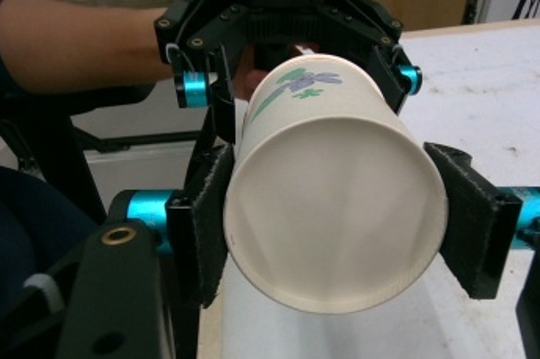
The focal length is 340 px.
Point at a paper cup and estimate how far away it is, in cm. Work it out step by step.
Position in the image: (335, 223)
Endpoints: (232, 256), (405, 131)
Size in pixels = sqrt((405 - 232)^2 + (256 - 131)^2) = 213 px
Actual size ≈ 5.2 cm
Depth = focal length * actual size / size in pixels = 340 * 5.2 / 213 = 8.3 cm
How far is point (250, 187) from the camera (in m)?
0.08
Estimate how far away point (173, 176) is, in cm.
127.6
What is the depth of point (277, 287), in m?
0.09
